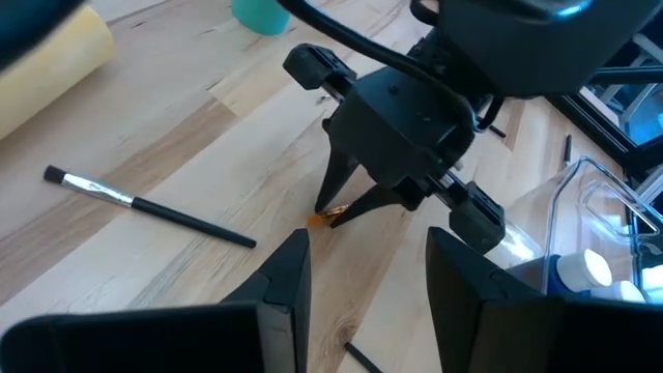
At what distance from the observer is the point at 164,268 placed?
0.209 m

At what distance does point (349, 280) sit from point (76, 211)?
188 mm

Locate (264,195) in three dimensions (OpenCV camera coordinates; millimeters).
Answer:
(-54, 4, 263)

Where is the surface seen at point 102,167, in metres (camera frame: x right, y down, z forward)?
(-0.153, -0.015, 0.219)

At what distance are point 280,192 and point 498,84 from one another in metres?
0.180

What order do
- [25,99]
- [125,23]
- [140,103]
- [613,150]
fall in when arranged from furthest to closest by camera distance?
[613,150], [125,23], [140,103], [25,99]

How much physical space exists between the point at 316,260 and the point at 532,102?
503mm

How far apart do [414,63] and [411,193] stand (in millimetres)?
91

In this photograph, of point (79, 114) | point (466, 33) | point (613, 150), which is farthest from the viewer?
point (613, 150)

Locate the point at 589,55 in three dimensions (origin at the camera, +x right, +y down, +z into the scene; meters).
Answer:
(0.093, -0.049, 0.121)

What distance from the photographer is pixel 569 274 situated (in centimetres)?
24.5

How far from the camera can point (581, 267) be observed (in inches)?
9.35

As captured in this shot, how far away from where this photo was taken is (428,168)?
170mm

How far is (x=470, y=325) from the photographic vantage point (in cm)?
6.5

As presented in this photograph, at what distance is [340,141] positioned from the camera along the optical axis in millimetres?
186

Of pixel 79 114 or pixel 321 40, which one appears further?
pixel 321 40

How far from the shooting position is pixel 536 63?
0.124m

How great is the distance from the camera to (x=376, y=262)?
0.919 feet

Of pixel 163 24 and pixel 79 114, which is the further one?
pixel 163 24

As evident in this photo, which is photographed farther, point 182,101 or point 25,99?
point 182,101

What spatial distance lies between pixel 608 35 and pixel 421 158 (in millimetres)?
83

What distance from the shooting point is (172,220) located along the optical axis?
222mm

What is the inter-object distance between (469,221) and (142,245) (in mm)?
208
